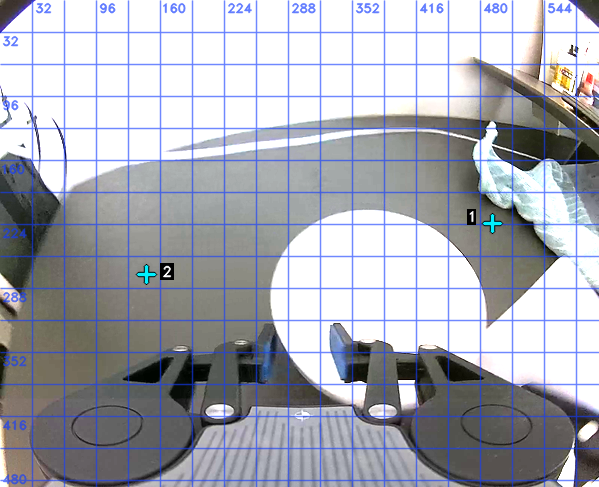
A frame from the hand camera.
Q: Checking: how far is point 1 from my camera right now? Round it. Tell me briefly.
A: About 10 inches.
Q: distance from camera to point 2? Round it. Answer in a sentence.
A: It's about 9 inches away.
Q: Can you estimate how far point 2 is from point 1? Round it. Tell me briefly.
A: ~14 inches
